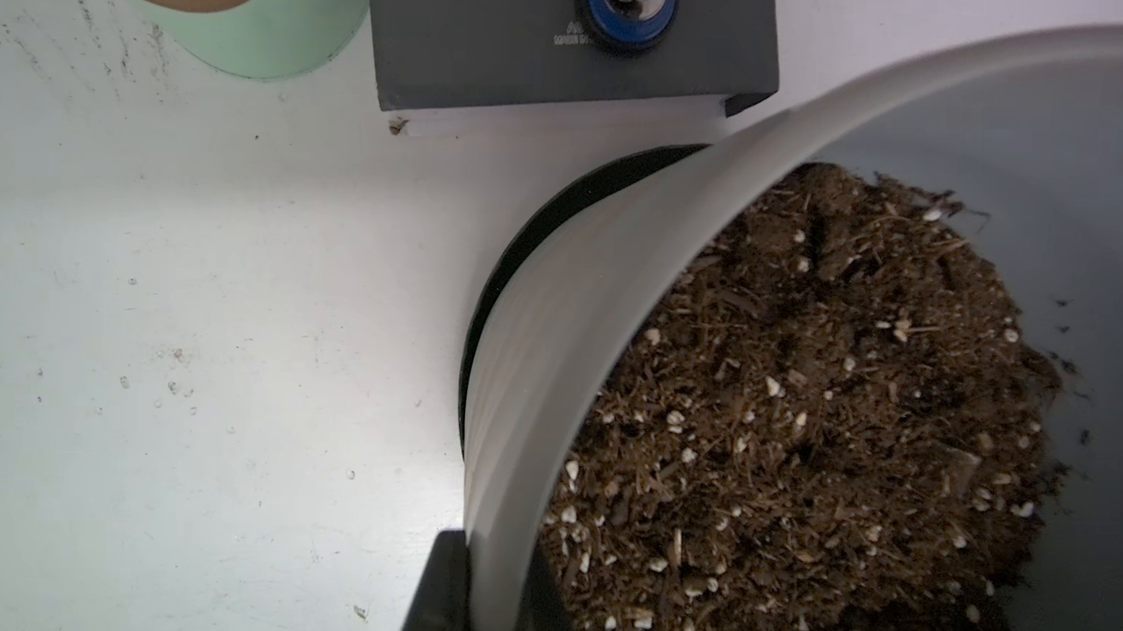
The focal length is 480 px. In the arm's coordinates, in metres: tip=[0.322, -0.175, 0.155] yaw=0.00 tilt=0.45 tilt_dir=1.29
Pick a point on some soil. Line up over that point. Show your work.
Soil: at (790, 524)
Where the gripper would land: (492, 553)
Offset right in the picture ≈ 0.095 m
Offset up in the picture ≈ -0.020 m (as if seen from straight overhead; perspective puts the point's pixel above the landing spot)
Picture right, in the arm's axes = (cos(yaw), sin(yaw)) = (cos(0.00), sin(0.00)) = (1.000, 0.000)
Picture up, in the arm's axes = (-sin(yaw), cos(yaw)) = (0.000, 1.000)
Move = offset right * picture right + offset up * picture up = 0.095 * (1.000, 0.000) + (-0.020) * (0.000, 1.000) = (0.095, -0.020) m
New position = tip + move = (0.322, -0.175) + (0.095, -0.020) = (0.417, -0.195) m
Distance to move = sqrt(0.095^2 + (-0.020)^2) = 0.097 m
Lined up before moving (within 0.02 m)? 0.097 >= 0.02, so no
